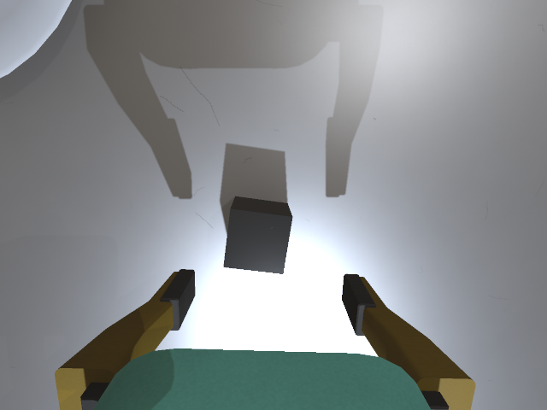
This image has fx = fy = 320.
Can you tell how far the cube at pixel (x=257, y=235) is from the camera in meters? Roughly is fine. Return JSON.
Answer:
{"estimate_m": 0.17}
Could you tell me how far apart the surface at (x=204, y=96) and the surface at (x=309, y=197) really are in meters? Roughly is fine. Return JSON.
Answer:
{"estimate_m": 0.08}
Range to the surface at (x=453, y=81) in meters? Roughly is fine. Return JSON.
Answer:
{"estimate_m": 0.18}
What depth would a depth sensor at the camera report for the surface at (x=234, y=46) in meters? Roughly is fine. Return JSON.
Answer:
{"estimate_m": 0.17}
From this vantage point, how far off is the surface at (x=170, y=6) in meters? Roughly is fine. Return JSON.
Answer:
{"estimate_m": 0.17}
